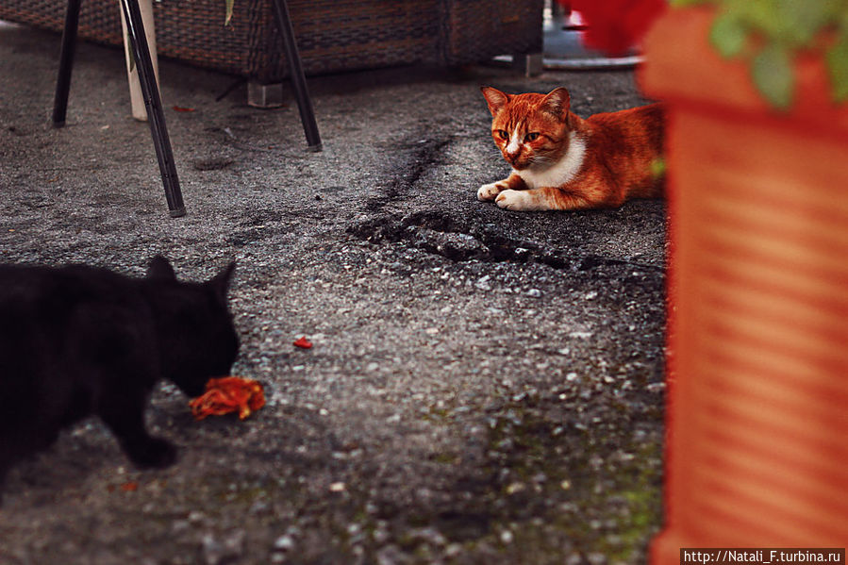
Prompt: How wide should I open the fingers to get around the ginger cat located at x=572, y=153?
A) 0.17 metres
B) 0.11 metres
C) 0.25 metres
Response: A)

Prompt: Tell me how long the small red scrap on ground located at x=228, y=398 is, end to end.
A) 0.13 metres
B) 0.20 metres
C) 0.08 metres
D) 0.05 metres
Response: C)

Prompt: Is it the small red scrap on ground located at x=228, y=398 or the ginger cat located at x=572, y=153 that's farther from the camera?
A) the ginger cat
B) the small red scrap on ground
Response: A)

